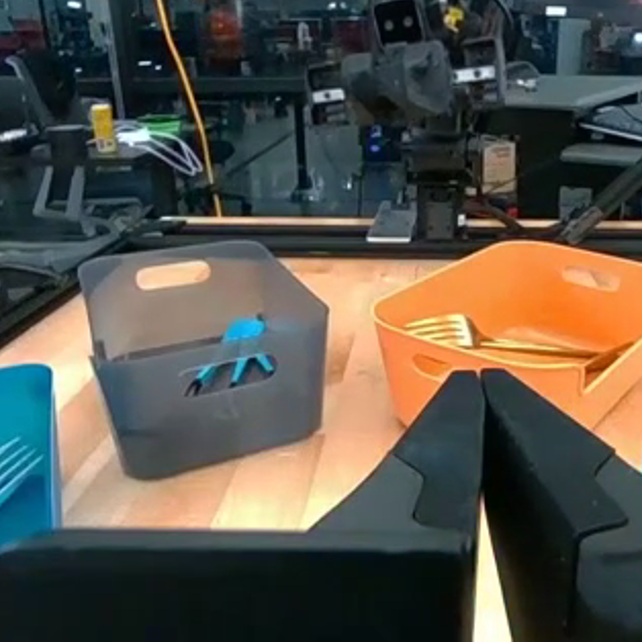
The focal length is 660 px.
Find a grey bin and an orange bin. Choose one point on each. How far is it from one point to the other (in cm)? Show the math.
Grey bin: at (158, 322), depth ≈ 54.2 cm
Orange bin: at (540, 293), depth ≈ 54.4 cm
Difference in the image plane ≈ 31.4 cm
Depth difference = 54.4 - 54.2 = 0.2 cm
Distance = √(difference in the image plane² + depth difference²) = √(31.4² + 0.2²) = 31.4 cm
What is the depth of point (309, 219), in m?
0.88
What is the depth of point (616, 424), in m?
0.43
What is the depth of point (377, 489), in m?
0.07
